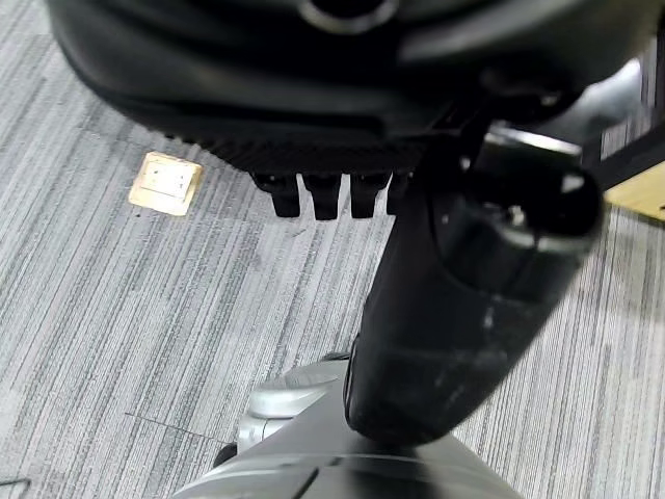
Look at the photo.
How far does the spot at (x=17, y=38) lie from the point of view of this shot, in centimetres? Format: JSON
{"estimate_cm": 69.6}

What's the z-distance of the spot at (x=141, y=337) from the camera, in centimetres? Format: JSON
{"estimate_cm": 58.9}

What's the z-distance of the spot at (x=360, y=238) from the camera, in centimetres? Format: JSON
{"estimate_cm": 64.8}

If you measured from the camera, how much farther would the spot at (x=156, y=173) be than the spot at (x=149, y=464), in centimetres? Format: JSON
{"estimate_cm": 10.0}

What's the distance from my viewpoint to the spot at (x=630, y=452), in centimetres? Format: JSON
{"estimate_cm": 60.5}

Depth reading at the spot at (x=425, y=448), in centimetres? Format: JSON
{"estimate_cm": 10.3}

